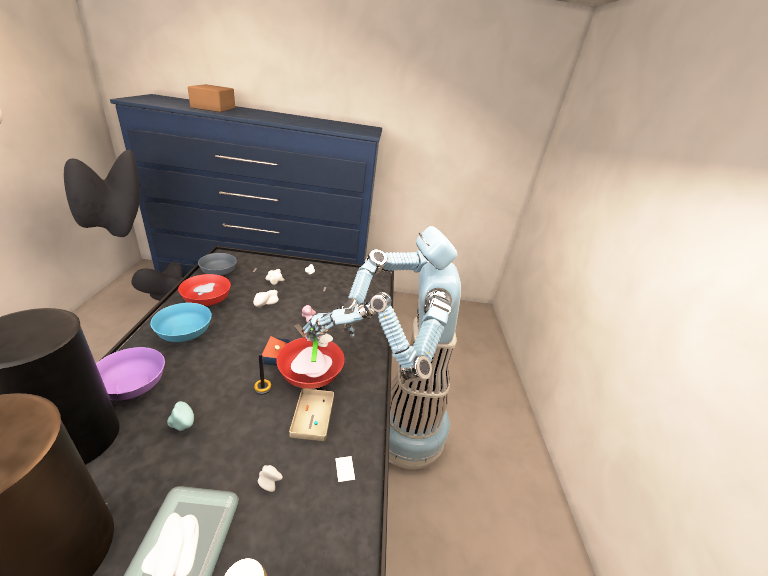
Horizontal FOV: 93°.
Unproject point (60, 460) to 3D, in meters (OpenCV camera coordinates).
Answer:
(-0.729, 0.389, 0.814)

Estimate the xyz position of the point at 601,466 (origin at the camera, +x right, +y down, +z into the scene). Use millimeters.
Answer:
(1134, 931, 1884)

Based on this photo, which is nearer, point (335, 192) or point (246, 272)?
point (246, 272)

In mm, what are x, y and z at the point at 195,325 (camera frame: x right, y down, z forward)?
(-960, 191, 1839)

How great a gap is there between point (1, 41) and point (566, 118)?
3738mm

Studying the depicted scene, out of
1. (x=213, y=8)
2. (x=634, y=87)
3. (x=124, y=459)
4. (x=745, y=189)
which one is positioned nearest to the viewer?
(x=124, y=459)

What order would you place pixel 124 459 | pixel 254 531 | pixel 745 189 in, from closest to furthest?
pixel 254 531
pixel 124 459
pixel 745 189

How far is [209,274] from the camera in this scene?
6.887 ft

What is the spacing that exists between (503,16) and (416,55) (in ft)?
2.138

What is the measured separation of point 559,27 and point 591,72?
17.42 inches

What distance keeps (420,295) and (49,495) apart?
1.333 meters

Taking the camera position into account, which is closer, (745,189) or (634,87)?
(745,189)

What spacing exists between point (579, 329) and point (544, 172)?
145.3cm

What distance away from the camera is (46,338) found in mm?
1023

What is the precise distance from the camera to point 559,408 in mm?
2340

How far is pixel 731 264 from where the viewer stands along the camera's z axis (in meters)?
1.337

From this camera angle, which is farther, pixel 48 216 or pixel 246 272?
pixel 48 216

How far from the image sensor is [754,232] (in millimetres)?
1270

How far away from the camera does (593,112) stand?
2.391 meters

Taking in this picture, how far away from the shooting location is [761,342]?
3.944ft

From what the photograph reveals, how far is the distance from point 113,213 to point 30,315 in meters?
1.425

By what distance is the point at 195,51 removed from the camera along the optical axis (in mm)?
2759

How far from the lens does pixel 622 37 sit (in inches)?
85.86
